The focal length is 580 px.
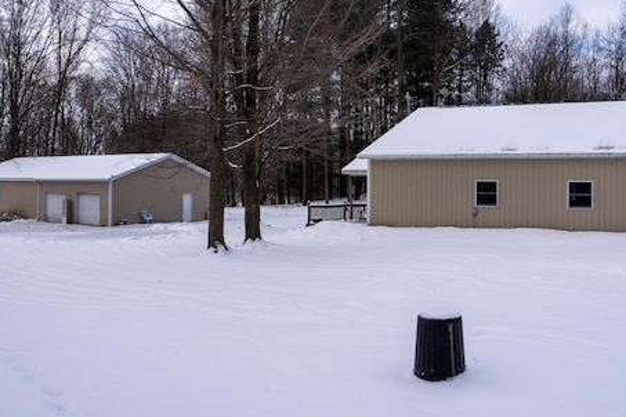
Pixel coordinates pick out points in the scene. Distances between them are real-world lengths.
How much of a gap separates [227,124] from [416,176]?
7625mm

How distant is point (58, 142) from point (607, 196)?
3999 cm

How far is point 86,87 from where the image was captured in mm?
41128

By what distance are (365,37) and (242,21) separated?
2.84m

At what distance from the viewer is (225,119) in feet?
43.8

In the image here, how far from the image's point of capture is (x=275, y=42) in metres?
13.3

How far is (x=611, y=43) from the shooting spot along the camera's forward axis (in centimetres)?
3445

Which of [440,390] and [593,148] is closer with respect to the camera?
[440,390]

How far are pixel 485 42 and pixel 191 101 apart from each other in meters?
23.6

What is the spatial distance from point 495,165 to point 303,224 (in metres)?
10.3

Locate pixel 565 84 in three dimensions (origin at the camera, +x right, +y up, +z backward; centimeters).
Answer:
(1498, 732, -3342)

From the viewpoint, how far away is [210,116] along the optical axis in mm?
13464

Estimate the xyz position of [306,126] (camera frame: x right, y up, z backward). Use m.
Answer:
(-0.17, 2.09, -14.66)

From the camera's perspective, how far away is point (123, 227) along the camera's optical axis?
26.2 meters

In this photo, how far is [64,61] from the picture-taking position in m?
38.7

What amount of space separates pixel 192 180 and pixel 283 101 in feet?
62.2

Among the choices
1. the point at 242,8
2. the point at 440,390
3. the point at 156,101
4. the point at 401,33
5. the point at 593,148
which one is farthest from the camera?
the point at 156,101

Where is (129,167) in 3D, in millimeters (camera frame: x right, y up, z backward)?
(-8627, 1936, -27739)

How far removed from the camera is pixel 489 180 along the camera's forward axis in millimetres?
18212

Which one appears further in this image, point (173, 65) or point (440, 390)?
point (173, 65)

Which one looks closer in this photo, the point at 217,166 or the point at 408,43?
the point at 217,166

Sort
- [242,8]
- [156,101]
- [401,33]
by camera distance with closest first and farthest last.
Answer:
[242,8], [401,33], [156,101]

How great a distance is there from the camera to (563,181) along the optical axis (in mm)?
17208
